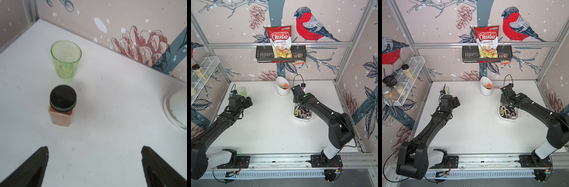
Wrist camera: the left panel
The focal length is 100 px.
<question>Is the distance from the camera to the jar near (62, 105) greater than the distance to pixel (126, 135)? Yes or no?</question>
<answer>No</answer>
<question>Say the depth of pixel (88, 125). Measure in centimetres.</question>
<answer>26.6 centimetres</answer>
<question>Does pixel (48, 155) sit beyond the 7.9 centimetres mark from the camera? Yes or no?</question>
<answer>Yes</answer>
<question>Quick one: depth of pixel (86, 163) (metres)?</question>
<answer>0.228 metres</answer>
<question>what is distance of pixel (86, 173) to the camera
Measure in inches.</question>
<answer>8.7 inches</answer>
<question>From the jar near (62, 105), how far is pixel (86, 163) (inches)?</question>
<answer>5.6 inches</answer>
